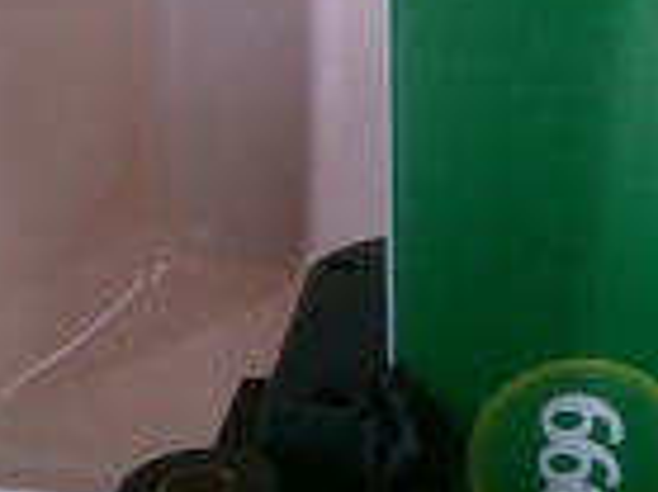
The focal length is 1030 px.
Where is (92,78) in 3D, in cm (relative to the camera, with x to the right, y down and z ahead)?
(-5.9, -4.2, 26.9)

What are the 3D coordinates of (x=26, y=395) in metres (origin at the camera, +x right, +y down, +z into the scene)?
(-0.061, 0.031, 0.218)

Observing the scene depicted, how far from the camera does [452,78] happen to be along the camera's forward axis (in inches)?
3.05

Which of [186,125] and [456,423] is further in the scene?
[186,125]

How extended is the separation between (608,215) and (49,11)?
0.20 meters

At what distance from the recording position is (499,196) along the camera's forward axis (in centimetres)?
7.9

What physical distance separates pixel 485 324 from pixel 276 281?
0.724 feet

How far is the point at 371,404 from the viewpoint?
0.264 ft

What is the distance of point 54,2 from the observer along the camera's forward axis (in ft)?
0.82

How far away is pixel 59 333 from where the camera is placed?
0.24m

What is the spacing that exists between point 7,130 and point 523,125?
0.577ft

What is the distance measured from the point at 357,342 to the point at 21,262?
162 mm

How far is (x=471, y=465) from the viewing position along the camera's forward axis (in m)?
0.09

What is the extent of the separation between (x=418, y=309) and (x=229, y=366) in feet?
0.54

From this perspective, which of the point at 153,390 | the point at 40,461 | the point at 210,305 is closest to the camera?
the point at 40,461

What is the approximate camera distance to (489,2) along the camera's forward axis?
2.97 inches

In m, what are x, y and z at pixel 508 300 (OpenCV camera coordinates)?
(0.014, 0.004, 0.081)

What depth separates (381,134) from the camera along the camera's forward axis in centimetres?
28.7

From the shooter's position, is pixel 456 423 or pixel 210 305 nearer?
pixel 456 423

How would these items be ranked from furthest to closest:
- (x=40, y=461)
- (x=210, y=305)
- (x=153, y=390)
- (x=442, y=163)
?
1. (x=210, y=305)
2. (x=153, y=390)
3. (x=40, y=461)
4. (x=442, y=163)

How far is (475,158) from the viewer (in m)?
0.08

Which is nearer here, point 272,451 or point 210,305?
point 272,451
